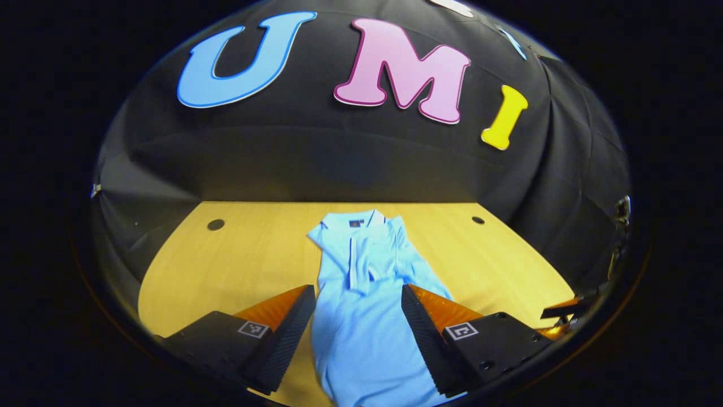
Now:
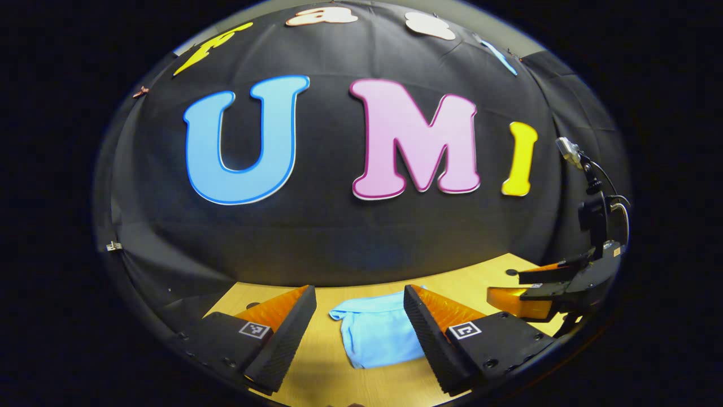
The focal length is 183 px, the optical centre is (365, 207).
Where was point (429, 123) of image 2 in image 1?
[420, 58]
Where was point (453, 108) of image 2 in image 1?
[447, 55]
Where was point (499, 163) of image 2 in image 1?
[483, 113]
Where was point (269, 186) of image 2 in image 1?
[253, 86]
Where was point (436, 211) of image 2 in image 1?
[413, 133]
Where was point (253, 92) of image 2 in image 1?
[262, 24]
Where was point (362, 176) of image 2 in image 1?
[346, 83]
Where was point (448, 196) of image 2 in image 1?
[426, 121]
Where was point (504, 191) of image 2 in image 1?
[482, 137]
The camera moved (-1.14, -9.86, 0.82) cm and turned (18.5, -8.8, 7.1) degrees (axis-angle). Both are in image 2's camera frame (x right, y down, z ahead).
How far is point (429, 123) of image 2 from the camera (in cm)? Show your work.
In image 1: (420, 58)
Lens distortion: too large to triangulate
Estimated depth ≈ 35.7 cm
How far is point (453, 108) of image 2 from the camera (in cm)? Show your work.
In image 1: (447, 55)
Lens distortion: too large to triangulate
Estimated depth ≈ 35.9 cm
